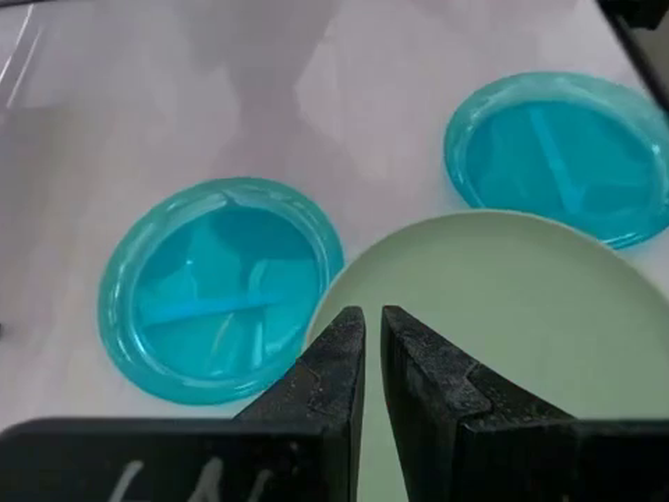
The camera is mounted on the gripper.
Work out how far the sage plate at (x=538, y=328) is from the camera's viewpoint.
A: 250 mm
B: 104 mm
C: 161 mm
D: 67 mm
A
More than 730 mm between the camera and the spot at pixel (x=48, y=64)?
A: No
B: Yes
A
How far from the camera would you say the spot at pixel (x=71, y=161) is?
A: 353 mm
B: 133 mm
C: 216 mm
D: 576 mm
A
